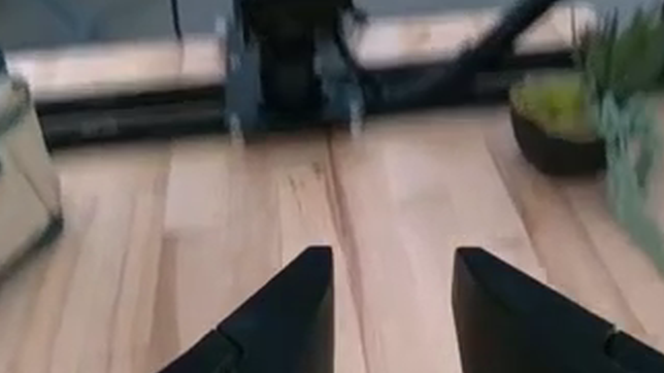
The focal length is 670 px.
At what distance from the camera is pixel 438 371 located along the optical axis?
42.2cm

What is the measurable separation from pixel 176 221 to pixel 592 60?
352 millimetres

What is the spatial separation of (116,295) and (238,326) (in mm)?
435

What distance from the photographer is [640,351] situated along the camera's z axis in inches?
2.73

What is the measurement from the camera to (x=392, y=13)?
2.63 m

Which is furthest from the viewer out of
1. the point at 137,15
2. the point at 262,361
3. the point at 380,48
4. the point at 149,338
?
the point at 137,15

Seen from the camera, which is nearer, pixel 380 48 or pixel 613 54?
pixel 613 54

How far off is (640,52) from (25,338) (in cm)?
49.1

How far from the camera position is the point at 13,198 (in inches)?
18.33

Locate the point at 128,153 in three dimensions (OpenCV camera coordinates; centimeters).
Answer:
(-18.4, -3.0, 60.7)

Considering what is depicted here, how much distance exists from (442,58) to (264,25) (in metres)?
0.21

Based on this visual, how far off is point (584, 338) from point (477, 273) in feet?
0.07

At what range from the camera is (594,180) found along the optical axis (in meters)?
0.55

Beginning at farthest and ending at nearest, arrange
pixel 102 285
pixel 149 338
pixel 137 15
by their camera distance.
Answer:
pixel 137 15 → pixel 102 285 → pixel 149 338

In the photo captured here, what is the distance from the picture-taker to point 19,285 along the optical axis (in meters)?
0.49

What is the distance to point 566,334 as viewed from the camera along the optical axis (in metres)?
0.07

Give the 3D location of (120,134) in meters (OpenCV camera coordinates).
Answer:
(-0.195, -0.048, 0.616)

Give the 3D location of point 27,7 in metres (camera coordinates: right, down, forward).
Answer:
(-1.224, -0.723, 2.664)

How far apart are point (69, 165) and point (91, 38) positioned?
7.039ft

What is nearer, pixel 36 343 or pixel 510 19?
pixel 36 343

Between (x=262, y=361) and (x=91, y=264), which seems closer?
(x=262, y=361)

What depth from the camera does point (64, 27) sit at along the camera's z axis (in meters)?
2.50

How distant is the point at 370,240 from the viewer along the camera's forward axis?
1.677ft
